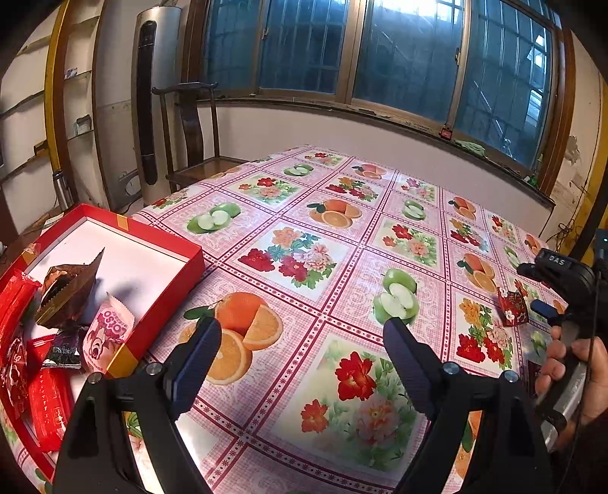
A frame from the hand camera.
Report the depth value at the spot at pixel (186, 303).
Approximately 0.191 meters.
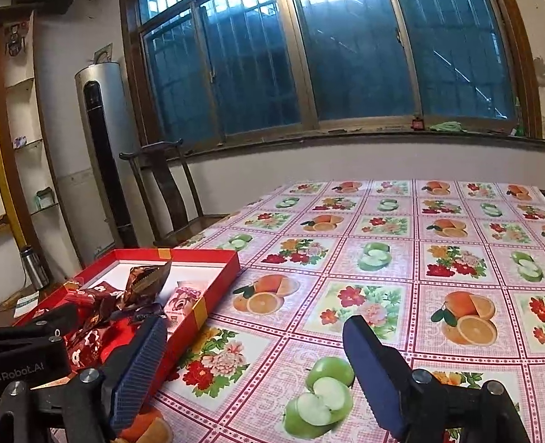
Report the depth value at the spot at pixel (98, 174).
Approximately 1.686 meters.
